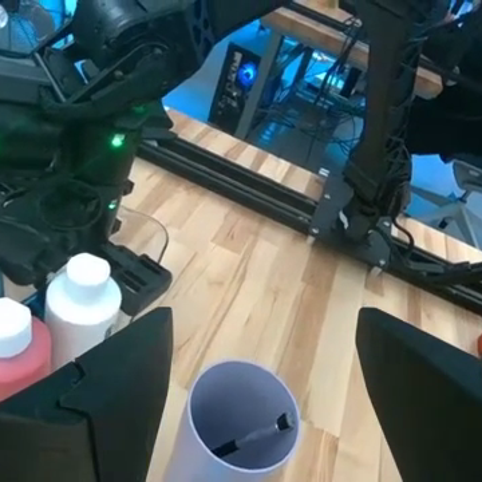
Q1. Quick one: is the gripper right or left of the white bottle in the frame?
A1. Right.

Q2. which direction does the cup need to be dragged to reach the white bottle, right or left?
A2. Left.

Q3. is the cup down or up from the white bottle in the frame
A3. Down.

